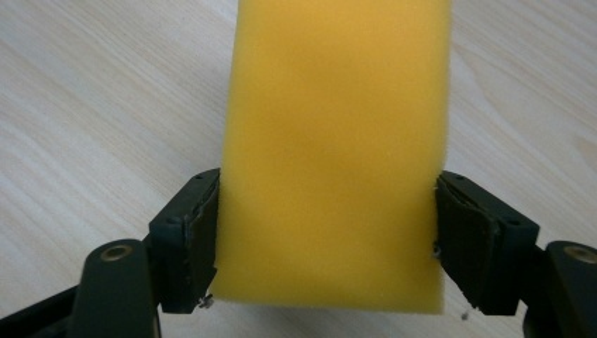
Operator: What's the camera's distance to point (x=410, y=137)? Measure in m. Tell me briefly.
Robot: From where the picture was taken, point (x=410, y=137) is about 0.092m away.
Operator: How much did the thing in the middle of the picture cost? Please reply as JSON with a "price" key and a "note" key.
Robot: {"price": null, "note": "The photo can't show what it cost."}
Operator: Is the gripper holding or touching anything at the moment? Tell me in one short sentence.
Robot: Its two fingers are on either side of a sponge and seem to be gripping it.
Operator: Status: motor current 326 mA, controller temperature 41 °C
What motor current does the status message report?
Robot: 326 mA
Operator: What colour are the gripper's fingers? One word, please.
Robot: Black
